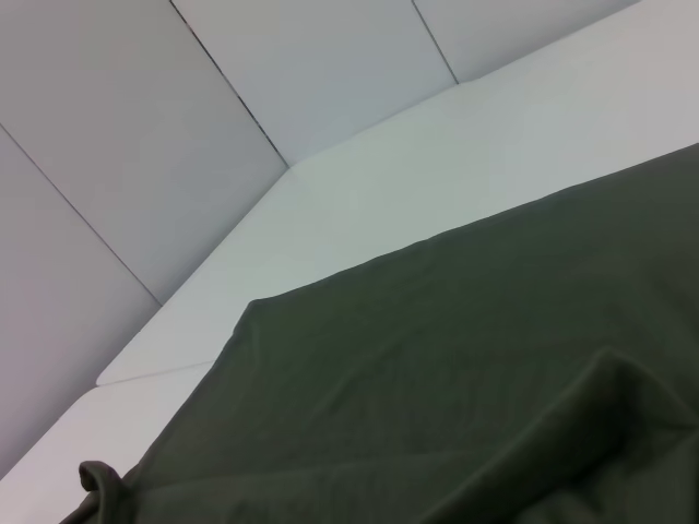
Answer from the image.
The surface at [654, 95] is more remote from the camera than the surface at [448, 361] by 0.150 meters.
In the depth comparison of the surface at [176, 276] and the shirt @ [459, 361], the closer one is the shirt @ [459, 361].
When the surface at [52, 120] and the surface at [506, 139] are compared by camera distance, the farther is the surface at [52, 120].
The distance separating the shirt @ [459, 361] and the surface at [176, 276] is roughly 0.758 meters.
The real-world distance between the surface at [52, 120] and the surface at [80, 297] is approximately 0.269 meters.
